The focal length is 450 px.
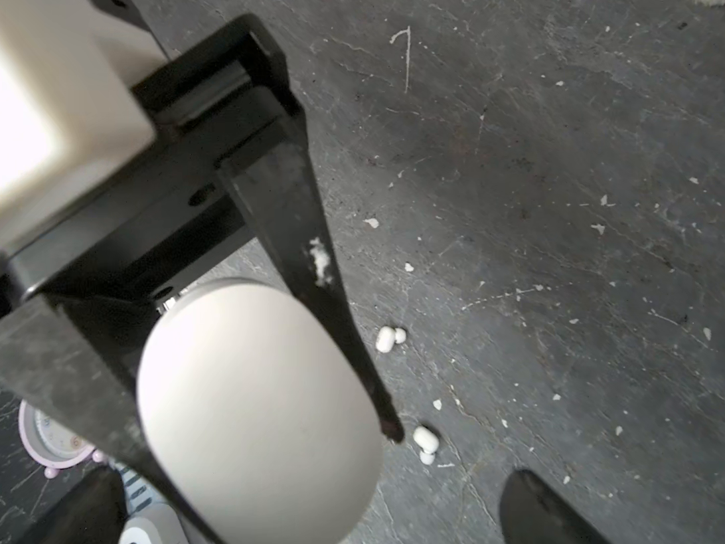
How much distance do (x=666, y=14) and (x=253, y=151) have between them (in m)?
0.510

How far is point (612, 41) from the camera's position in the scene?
440 millimetres

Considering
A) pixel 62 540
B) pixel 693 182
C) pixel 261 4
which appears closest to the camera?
pixel 62 540

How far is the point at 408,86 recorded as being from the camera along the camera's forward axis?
0.441m

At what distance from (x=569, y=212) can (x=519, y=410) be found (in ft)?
0.556

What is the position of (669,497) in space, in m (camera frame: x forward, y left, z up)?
(0.392, -0.237, -0.163)

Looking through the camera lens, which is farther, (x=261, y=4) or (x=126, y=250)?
(x=261, y=4)

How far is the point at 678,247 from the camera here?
0.415 m

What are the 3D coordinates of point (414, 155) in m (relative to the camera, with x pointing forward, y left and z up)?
(0.432, -0.047, 0.106)

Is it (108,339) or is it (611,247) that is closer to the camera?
(108,339)

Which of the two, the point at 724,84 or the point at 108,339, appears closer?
the point at 108,339

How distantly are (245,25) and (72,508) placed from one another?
0.326ft

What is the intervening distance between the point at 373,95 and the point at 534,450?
332 millimetres

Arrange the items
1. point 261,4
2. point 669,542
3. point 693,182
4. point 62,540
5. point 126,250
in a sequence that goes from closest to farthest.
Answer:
point 62,540 → point 126,250 → point 669,542 → point 693,182 → point 261,4

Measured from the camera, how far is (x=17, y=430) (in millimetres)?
403

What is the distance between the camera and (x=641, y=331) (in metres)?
0.407

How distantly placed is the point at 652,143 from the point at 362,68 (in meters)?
0.275

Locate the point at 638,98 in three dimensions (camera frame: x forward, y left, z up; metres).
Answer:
(0.432, -0.252, 0.152)

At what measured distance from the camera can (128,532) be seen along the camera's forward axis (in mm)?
347

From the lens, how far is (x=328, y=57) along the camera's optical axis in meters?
0.448

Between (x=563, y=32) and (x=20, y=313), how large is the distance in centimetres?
49.9

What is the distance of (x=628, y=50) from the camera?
0.438 meters

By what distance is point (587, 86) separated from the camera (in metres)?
0.435
